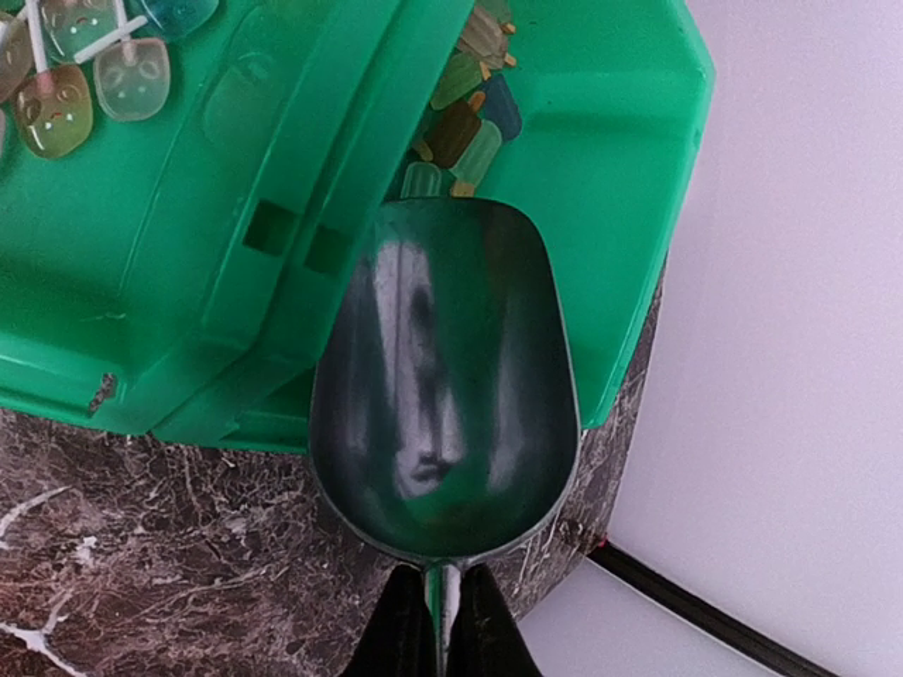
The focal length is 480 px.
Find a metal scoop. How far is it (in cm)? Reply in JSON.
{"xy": [445, 382], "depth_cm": 10.0}
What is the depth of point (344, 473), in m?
0.095
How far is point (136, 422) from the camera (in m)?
0.091
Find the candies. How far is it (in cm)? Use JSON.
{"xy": [459, 119], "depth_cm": 16.6}
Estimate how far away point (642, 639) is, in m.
0.592
